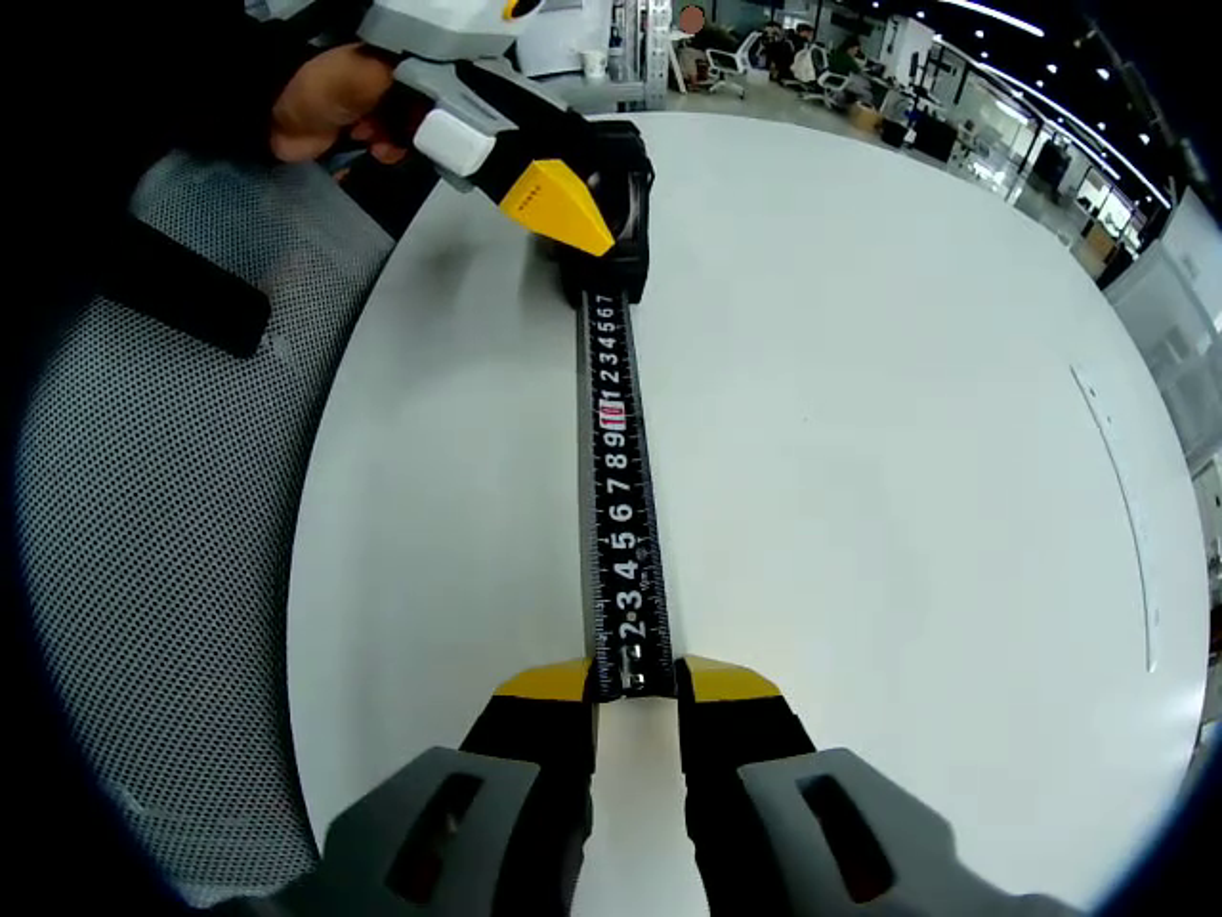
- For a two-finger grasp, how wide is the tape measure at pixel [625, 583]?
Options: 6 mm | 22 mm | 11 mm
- 22 mm
